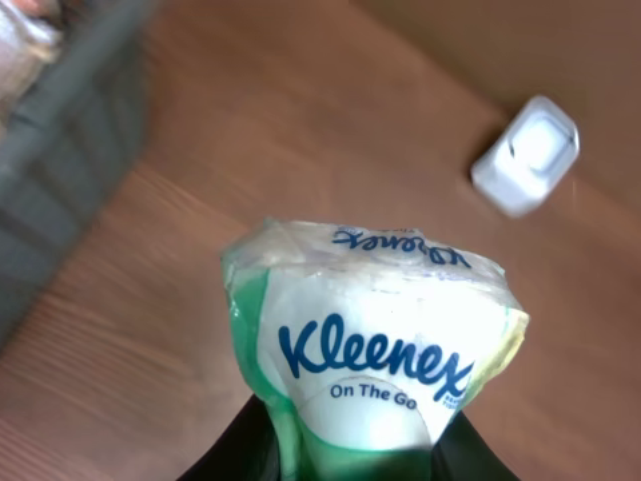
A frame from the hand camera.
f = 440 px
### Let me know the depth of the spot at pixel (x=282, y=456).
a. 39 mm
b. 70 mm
b. 70 mm

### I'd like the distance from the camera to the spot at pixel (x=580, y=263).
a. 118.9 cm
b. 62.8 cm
b. 62.8 cm

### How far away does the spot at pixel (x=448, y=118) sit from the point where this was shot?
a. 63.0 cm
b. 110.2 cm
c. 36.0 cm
a. 63.0 cm

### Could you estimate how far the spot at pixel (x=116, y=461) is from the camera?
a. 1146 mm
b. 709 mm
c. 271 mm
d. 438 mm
d. 438 mm

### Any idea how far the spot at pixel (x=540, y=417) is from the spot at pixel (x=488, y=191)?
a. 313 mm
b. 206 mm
a. 313 mm

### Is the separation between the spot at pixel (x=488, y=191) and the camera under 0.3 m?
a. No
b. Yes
a. No

